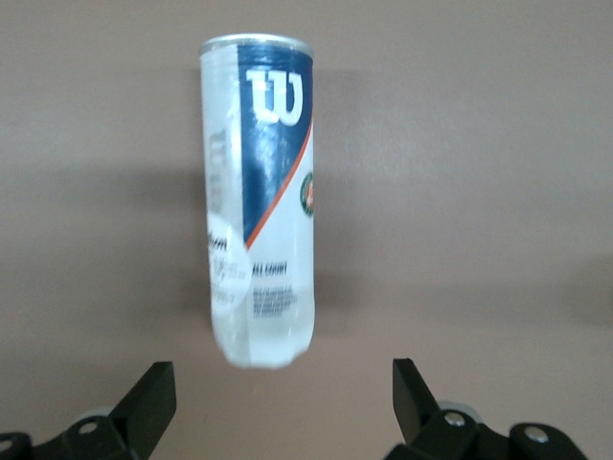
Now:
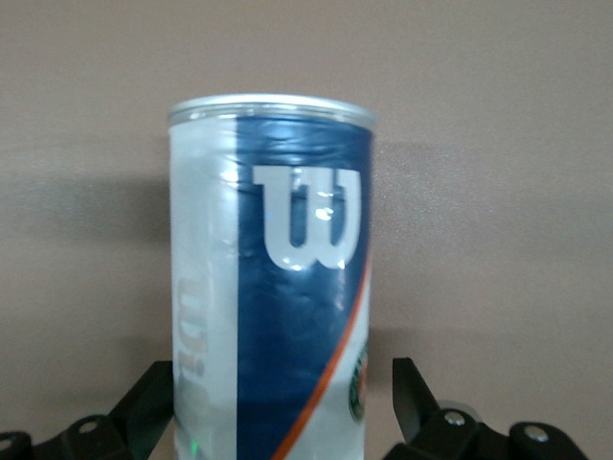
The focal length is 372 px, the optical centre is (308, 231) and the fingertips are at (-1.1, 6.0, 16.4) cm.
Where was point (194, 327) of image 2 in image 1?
[218, 158]
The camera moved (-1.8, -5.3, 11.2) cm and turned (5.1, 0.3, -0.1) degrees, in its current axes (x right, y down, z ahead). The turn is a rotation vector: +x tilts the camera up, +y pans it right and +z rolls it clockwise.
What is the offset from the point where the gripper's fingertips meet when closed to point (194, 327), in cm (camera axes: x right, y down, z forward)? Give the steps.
Same point in image 1: (218, 158)
Lens distortion: small
Without the rotation = (218, 158) rotated by (-5.1, -0.3, 0.1) degrees = (217, 192)
Disparity in y = 192 - 327 = -135 px
Pixels from centre = 192 - 231 = -39 px
Depth = (focal length * move down - pixels from centre * move ahead) / disparity = (372 * (-5.3) - (-39) * 11.2) / (-135) = (-1971.6 - (-436.8)) / (-135) = -1534.8 / (-135) = 11.4 cm
Right of the camera = (x - centre x) * depth / focal length = (194 - 308) * 11.4 / 372 = -3.5 cm
Down from the camera = (y - centre y) * depth / focal length = (327 - 231) * 11.4 / 372 = 2.9 cm
Offset = (right, down, depth) - fingertips = (-3.5, 2.9, 11.4) - (-1.1, 6.0, 16.4) = (-2.4, -3.1, -5.0) cm
Between the fingers? no
